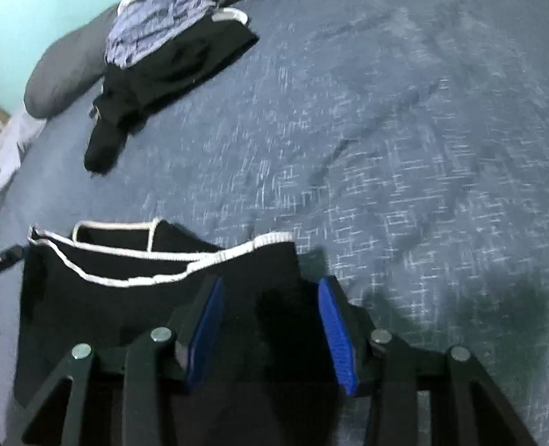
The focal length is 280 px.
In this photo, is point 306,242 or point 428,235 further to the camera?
point 306,242

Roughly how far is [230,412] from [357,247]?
132 mm

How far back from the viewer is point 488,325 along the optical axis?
11.7 cm

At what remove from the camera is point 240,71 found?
33.6 cm

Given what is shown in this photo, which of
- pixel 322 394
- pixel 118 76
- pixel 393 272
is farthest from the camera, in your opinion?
pixel 118 76

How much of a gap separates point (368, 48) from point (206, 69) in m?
0.236

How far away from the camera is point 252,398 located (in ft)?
0.459

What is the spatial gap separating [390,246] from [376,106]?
0.132m

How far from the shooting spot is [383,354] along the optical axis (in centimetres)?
7.2

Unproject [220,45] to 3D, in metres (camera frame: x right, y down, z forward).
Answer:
(-0.084, -0.276, 0.363)

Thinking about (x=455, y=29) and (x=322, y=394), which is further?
(x=455, y=29)

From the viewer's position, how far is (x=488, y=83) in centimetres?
18.1

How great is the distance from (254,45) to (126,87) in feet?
0.742

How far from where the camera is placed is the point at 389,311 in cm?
14.8

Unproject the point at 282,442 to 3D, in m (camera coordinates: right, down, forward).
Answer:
(0.005, 0.128, 0.125)

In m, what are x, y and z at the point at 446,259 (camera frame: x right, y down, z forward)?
(0.105, 0.024, 0.146)

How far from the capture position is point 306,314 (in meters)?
0.153

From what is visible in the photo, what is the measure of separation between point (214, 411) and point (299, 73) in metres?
0.329

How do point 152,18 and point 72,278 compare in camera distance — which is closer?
point 72,278

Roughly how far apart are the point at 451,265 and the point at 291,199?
12.6 centimetres

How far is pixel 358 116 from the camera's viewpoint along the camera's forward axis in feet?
0.731

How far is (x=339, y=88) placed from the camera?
0.248 meters

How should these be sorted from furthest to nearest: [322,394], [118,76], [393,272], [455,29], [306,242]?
[118,76] > [455,29] > [306,242] > [393,272] > [322,394]
